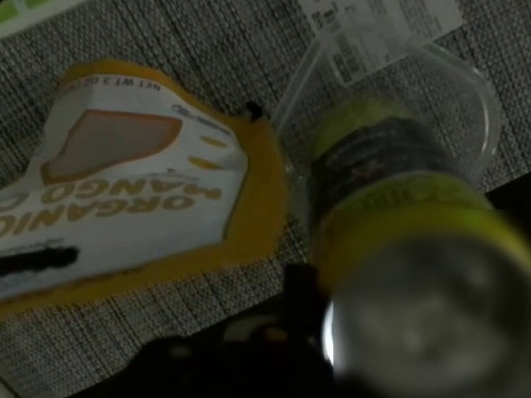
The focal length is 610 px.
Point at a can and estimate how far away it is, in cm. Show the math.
Position in the image: (434, 326)
Edges: (318, 270), (524, 240)
Span in pixels = sqrt((524 - 318)^2 + (270 - 240)^2) = 208 px
Physical span ≈ 4.8 cm
Distance from the camera = focal length * physical span / span in pixels = 610 * 4.8 / 208 = 14.1 cm
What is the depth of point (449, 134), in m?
0.284
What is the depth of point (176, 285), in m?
0.311
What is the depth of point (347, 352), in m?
0.142
